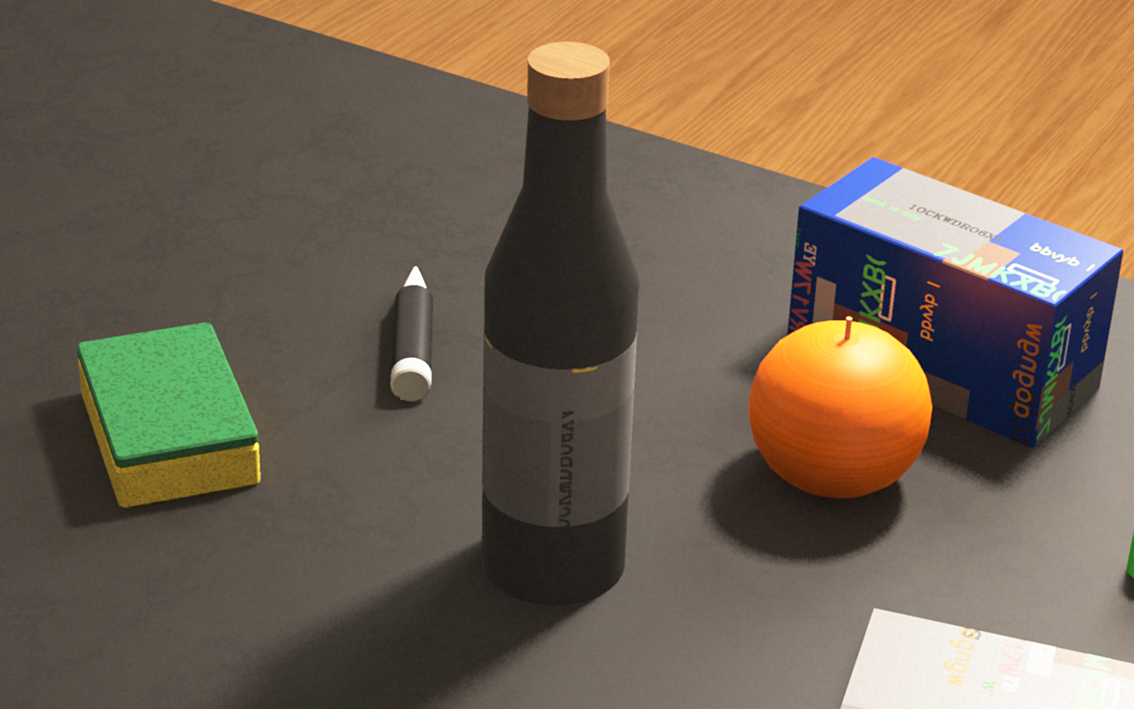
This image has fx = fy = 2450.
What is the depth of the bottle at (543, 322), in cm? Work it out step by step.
Real span ~ 5.9 cm
Endpoints: (483, 321), (636, 325)
Span in the image = sqrt((636 - 483)**2 + (325 - 321)**2) = 153 px
Distance = focal length * real span / span in the image = 2450 * 5.9 / 153 = 94.5 cm
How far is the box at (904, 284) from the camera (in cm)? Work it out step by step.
Real span ~ 15.0 cm
Endpoints: (795, 244), (1104, 358)
Span in the image = sqrt((1104 - 795)**2 + (358 - 244)**2) = 329 px
Distance = focal length * real span / span in the image = 2450 * 15.0 / 329 = 111.7 cm
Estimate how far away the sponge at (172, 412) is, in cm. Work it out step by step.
Real span ~ 6.6 cm
Endpoints: (93, 427), (243, 400)
Span in the image = sqrt((243 - 93)**2 + (427 - 400)**2) = 152 px
Distance = focal length * real span / span in the image = 2450 * 6.6 / 152 = 106.4 cm
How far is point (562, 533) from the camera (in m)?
0.98
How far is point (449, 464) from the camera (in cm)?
107.9
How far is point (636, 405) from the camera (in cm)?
112.2
